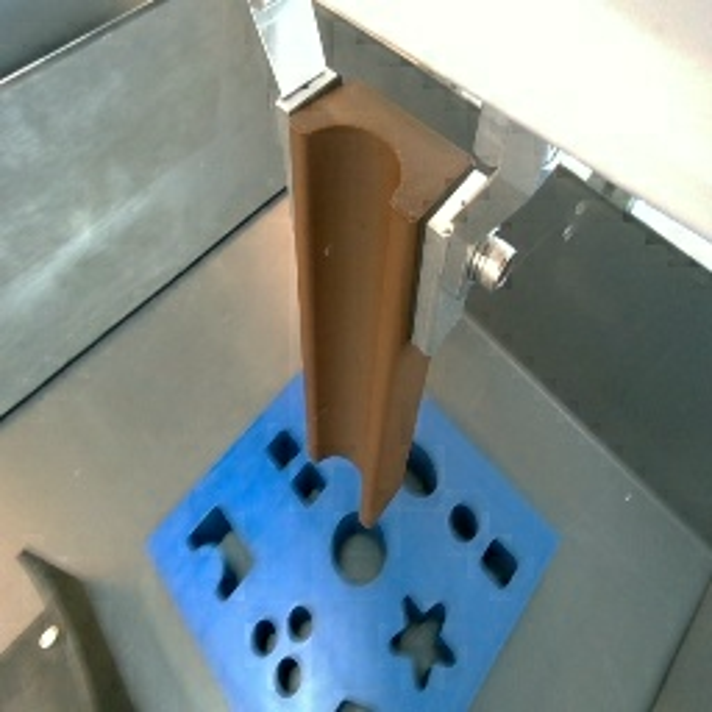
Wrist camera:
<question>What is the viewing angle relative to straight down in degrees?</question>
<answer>33</answer>
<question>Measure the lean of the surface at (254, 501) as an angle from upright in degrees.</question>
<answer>90</answer>
